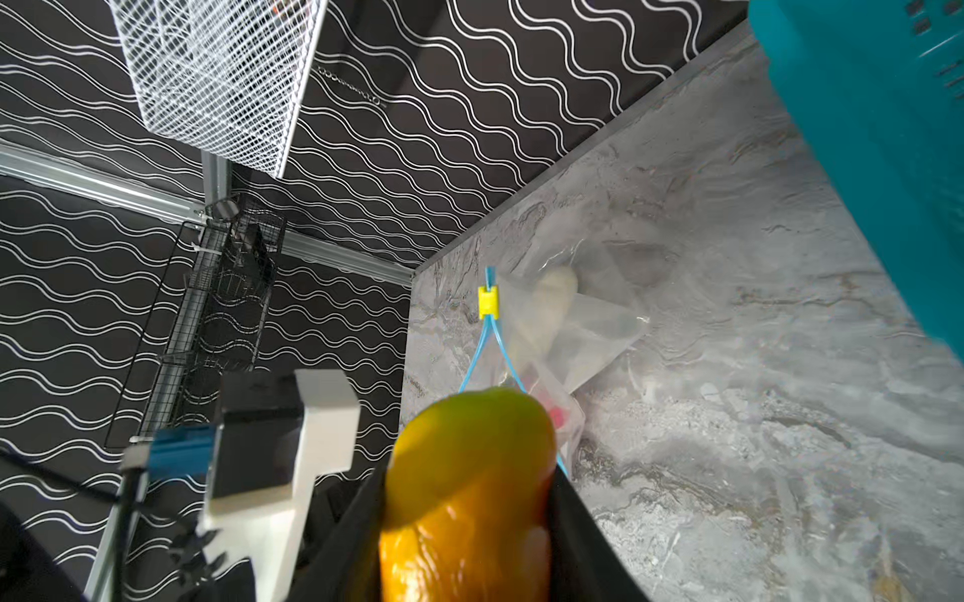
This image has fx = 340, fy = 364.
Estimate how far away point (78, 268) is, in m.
0.52
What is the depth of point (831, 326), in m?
0.21
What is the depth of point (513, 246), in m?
0.49
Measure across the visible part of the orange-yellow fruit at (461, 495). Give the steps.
True size: about 3.9 cm
Opposite edges: (385, 492), (546, 499)
Size in the image = sqrt((546 - 385)^2 + (499 - 492)^2) = 161 px
